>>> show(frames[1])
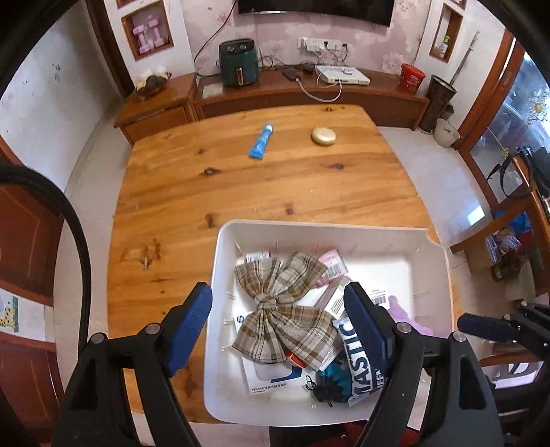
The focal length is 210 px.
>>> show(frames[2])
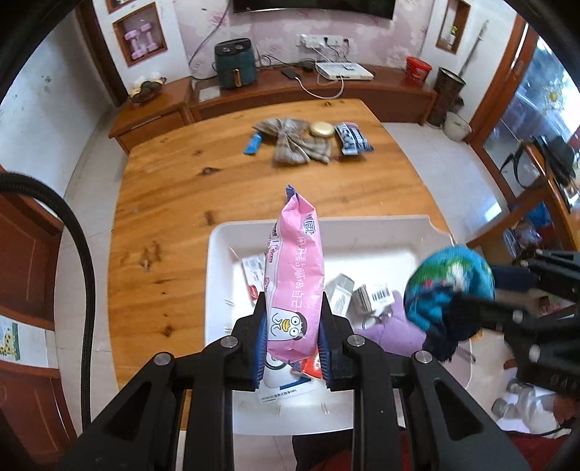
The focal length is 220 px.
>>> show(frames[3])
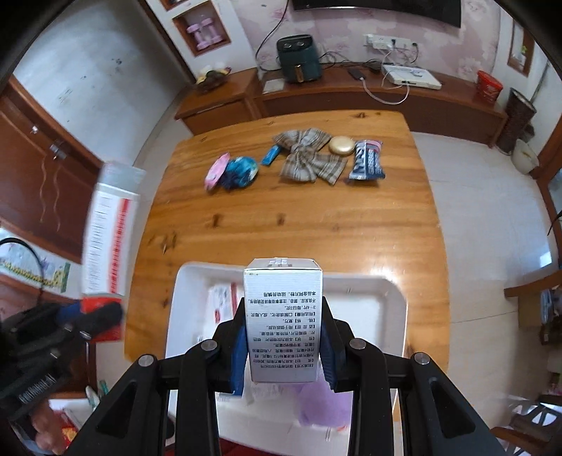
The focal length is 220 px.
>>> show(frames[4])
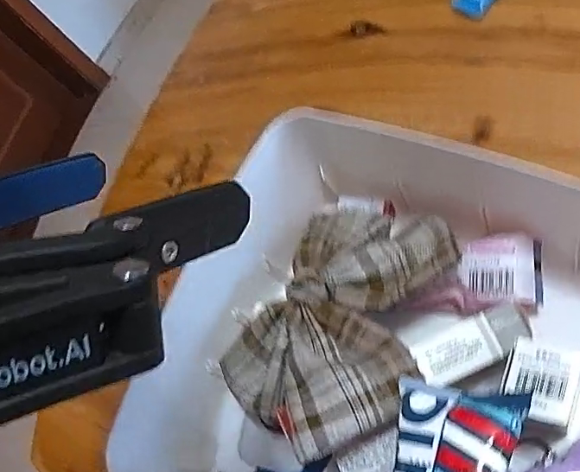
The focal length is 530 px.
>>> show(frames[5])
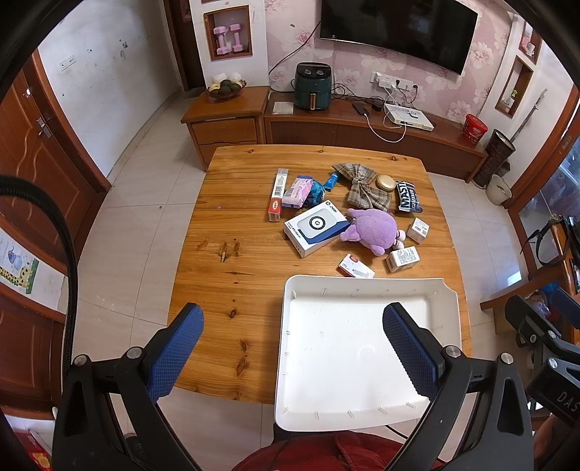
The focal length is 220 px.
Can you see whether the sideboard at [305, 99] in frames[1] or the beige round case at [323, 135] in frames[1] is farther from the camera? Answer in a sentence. Of the sideboard at [305, 99] in frames[1] and the beige round case at [323, 135] in frames[1], the one sitting further away is the sideboard.
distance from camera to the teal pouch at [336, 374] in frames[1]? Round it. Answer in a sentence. The depth of the teal pouch at [336, 374] in frames[1] is 21 cm.
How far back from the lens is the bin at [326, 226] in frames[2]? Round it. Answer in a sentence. The camera's distance to the bin at [326, 226] in frames[2] comes out to 27 cm.
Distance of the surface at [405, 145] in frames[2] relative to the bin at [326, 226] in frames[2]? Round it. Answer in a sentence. From the bin at [326, 226] in frames[2] to the surface at [405, 145] in frames[2] it is 135 cm.
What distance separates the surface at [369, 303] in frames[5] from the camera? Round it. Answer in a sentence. The camera sees the surface at [369, 303] in frames[5] at a depth of 40 cm.
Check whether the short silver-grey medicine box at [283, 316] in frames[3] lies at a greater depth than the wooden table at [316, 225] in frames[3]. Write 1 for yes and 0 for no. 0
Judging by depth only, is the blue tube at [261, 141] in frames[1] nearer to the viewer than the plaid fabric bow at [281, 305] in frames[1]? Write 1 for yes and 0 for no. 0
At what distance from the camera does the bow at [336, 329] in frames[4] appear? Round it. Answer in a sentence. From where the picture was taken, the bow at [336, 329] in frames[4] is about 27 cm away.
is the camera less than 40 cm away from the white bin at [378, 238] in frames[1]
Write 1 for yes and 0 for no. 1
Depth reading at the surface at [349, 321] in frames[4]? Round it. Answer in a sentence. The surface at [349, 321] in frames[4] has a depth from the camera of 27 cm.
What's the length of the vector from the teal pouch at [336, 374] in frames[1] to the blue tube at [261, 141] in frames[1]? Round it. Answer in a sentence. The distance from the teal pouch at [336, 374] in frames[1] to the blue tube at [261, 141] in frames[1] is 42 cm.
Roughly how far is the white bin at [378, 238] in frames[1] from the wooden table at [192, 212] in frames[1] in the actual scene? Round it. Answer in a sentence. distance from the white bin at [378, 238] in frames[1] to the wooden table at [192, 212] in frames[1] is roughly 30 cm
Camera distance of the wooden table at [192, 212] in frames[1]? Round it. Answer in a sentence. The camera is separated from the wooden table at [192, 212] in frames[1] by 34 cm.
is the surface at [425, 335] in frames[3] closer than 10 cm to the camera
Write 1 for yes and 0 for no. 0
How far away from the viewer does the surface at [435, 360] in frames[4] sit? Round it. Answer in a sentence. From the lens, the surface at [435, 360] in frames[4] is about 26 cm away.
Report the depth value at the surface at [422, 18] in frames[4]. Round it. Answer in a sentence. The camera sees the surface at [422, 18] in frames[4] at a depth of 45 cm.
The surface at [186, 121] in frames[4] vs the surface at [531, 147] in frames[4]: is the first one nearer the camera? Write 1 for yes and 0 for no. 0
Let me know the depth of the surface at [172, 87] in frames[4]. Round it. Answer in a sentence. The picture puts the surface at [172, 87] in frames[4] at a depth of 57 cm.
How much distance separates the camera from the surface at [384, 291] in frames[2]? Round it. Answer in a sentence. Along the camera's viewing axis, the surface at [384, 291] in frames[2] is 24 cm out.
